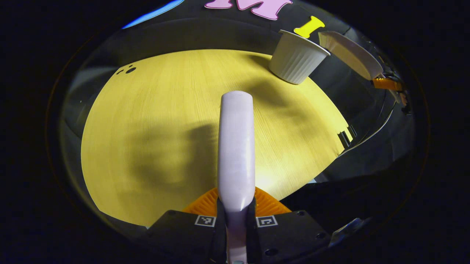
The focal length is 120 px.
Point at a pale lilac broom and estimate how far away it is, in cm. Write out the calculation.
Pixel: (236, 146)
Opposite edges: (217, 177), (255, 177)
Apparent span = 255 - 217 = 38 px
Physical span ~ 3.7 cm
Distance from the camera = focal length * physical span / apparent span = 120 * 3.7 / 38 = 11.7 cm
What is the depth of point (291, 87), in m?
0.328
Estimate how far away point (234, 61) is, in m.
0.320
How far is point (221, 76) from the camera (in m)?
0.273
